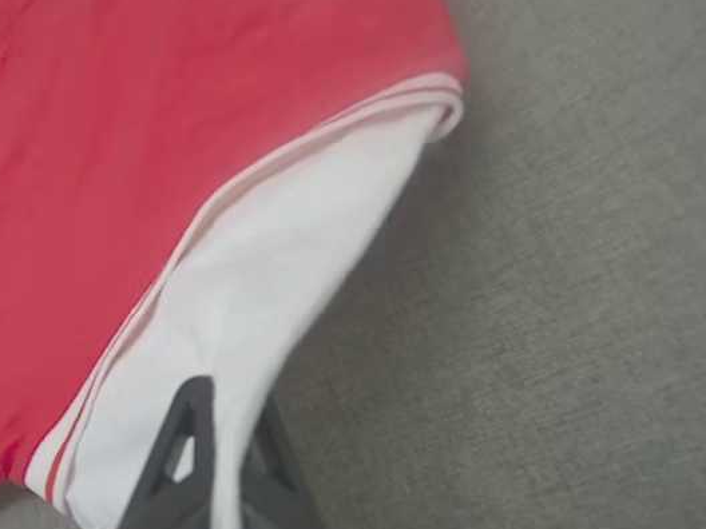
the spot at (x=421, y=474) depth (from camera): 14.6 centimeters.
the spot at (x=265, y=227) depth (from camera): 14.9 centimeters.
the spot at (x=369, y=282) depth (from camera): 16.7 centimeters.
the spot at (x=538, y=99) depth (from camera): 16.2 centimeters.
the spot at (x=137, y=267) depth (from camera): 19.6 centimeters.
